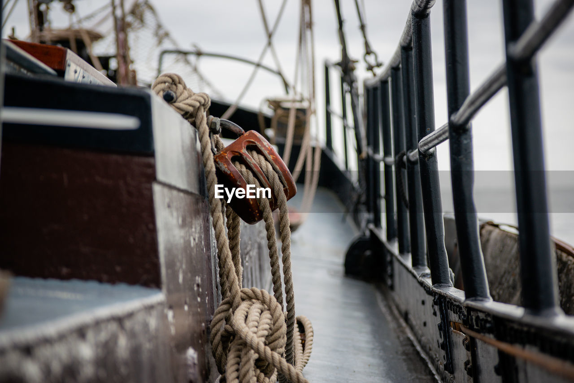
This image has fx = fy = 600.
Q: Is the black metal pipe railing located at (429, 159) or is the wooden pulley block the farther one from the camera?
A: the black metal pipe railing
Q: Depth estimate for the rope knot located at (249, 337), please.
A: 1.27 metres
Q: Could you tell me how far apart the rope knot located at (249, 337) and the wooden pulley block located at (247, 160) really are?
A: 0.39 metres
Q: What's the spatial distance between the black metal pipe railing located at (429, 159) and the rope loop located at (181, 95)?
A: 0.70 metres
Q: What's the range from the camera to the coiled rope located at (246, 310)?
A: 1.35 metres
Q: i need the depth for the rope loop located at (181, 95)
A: 1.30 metres
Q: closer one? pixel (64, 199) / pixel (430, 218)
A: pixel (64, 199)
